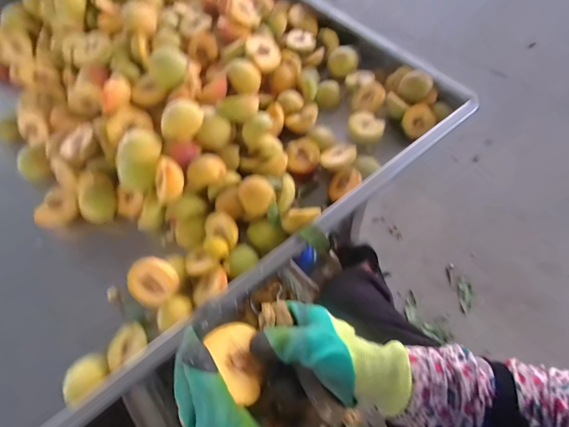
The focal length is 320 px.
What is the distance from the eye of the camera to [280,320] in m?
0.319

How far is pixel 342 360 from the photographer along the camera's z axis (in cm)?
27.8

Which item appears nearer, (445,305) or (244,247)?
(244,247)

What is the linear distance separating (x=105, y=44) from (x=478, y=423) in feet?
2.575

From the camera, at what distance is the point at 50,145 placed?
0.587 m

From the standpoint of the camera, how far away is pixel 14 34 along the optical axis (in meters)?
0.729

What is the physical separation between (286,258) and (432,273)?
0.619m

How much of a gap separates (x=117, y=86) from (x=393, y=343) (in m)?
0.585

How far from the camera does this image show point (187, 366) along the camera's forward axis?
260 millimetres

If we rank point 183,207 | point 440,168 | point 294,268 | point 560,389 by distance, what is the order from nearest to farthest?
point 560,389
point 183,207
point 294,268
point 440,168

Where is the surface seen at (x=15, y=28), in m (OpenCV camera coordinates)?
(-0.593, -0.409, 0.732)

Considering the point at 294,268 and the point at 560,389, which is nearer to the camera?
the point at 560,389

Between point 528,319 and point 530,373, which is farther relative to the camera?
point 528,319

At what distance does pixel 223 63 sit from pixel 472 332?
867 mm

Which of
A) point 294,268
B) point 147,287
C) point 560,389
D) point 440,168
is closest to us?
point 560,389

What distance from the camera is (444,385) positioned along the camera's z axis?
0.911 feet

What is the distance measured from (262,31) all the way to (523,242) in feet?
3.936

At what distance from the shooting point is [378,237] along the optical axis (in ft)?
3.071

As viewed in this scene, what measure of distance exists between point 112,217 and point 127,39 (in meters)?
0.362

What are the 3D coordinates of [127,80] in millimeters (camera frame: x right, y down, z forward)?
(-282, -240, 587)

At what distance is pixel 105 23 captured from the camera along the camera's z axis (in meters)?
0.726

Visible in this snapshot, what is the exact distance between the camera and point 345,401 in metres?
0.282

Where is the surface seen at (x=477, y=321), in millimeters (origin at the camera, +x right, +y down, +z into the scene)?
(503, 281, 805)
